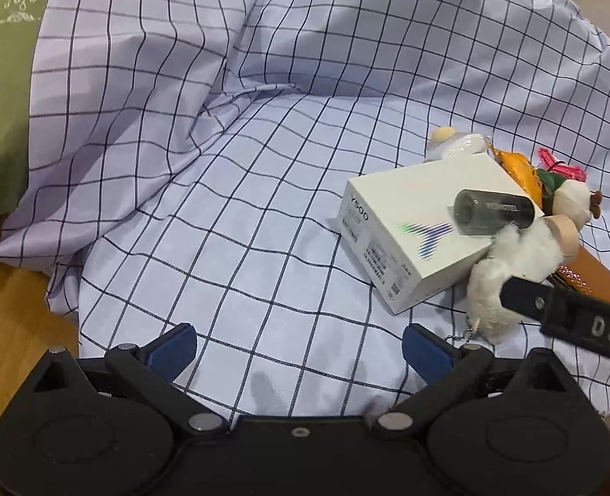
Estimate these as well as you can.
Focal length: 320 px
From where this photo was taken, how far away is the spot at pixel (340, 337)? -> approx. 20 centimeters
From where this photo was taken, how far away is the spot at pixel (103, 364)? -> approx. 8 centimeters
From where this photo was taken, how far away is the spot at pixel (274, 280)? -> approx. 23 centimeters
From where this photo was taken, how far away is the spot at pixel (92, 104)? -> approx. 20 centimeters
From where this photo was taken, how far away is the spot at pixel (423, 256)? -> approx. 19 centimeters
From where this photo was taken, how far away is the spot at pixel (169, 355)? -> approx. 11 centimeters
From the camera, how far is the spot at pixel (171, 198)? -> approx. 26 centimeters
